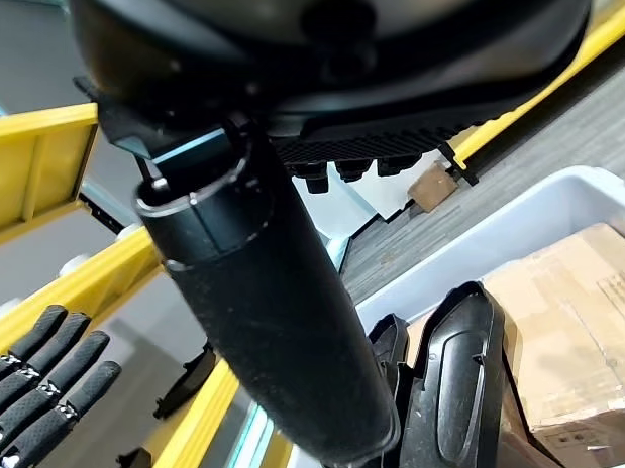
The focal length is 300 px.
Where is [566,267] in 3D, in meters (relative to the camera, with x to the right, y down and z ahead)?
(0.343, 0.046, 0.406)

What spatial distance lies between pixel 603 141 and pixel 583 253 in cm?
99.5

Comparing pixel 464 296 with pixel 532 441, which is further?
pixel 464 296

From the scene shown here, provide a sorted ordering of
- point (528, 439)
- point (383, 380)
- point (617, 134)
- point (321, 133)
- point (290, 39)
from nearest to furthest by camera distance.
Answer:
point (290, 39)
point (321, 133)
point (383, 380)
point (528, 439)
point (617, 134)

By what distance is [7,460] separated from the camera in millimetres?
199

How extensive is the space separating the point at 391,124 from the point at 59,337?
1.084ft

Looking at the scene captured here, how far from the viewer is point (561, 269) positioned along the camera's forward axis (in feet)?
1.349

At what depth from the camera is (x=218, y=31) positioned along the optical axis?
45 mm

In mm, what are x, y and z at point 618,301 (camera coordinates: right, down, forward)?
(339, 74, 329)

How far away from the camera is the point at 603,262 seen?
0.372m

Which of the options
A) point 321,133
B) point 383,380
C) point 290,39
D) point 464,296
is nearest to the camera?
point 290,39

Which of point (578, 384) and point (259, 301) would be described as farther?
point (578, 384)

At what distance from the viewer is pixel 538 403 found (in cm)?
31.8

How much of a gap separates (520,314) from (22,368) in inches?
21.34

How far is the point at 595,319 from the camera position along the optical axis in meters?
0.337

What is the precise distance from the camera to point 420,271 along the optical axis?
54.4 cm

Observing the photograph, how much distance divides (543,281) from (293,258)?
485 mm

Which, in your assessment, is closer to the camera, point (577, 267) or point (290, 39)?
point (290, 39)

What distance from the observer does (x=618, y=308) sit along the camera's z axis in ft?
1.062

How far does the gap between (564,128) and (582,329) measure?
135.8 cm

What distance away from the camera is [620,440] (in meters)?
0.261

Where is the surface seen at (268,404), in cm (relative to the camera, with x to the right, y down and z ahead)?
(-1.2, 4.5, 7.9)

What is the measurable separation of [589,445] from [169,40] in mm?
430
